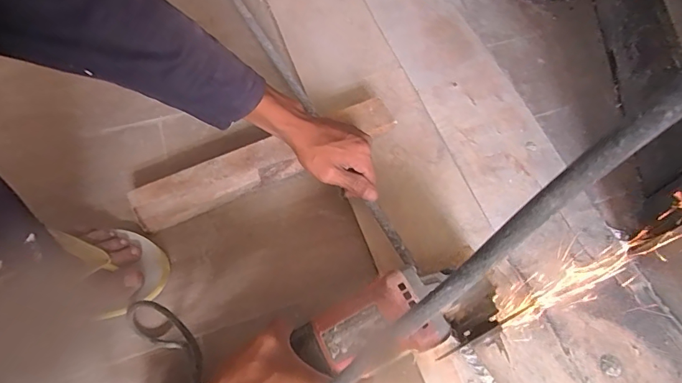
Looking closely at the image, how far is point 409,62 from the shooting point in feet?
2.076

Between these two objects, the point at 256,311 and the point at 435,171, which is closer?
the point at 256,311

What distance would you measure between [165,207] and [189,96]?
15.4 cm

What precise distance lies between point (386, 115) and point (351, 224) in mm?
146

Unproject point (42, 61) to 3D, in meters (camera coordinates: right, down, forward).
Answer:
(-0.229, -0.100, 0.321)

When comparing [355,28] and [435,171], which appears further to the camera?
[355,28]

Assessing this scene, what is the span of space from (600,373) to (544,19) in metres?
0.571

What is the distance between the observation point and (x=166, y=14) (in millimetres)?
351

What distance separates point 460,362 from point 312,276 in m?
0.178

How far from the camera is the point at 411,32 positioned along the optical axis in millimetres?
668

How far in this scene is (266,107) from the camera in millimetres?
418

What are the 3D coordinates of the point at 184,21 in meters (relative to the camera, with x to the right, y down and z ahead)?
(-0.136, -0.148, 0.362)

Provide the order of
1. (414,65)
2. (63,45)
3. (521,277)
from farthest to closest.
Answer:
(414,65) → (521,277) → (63,45)

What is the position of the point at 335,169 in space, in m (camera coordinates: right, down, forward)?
(-0.006, -0.023, 0.441)

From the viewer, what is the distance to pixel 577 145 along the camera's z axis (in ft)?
1.964

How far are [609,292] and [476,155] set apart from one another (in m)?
0.221

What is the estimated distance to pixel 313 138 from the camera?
17.49 inches

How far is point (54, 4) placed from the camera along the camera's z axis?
11.38 inches

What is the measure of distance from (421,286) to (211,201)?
0.278 m

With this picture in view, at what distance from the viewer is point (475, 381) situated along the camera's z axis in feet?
1.360

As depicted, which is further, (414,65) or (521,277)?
(414,65)

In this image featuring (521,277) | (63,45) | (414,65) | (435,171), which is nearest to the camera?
(63,45)

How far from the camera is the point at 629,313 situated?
1.516 ft
